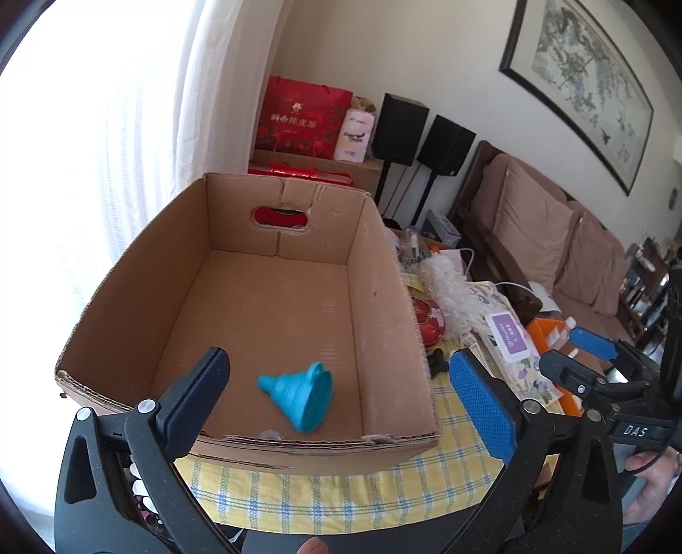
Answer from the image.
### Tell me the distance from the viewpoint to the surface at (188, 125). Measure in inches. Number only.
9.7

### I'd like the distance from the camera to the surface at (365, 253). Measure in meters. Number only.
0.352

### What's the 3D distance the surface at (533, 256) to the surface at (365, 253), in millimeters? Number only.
1029

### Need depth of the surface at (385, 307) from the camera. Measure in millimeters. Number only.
253

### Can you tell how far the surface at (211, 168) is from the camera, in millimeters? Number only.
398

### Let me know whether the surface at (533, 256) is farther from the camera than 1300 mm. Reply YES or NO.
NO

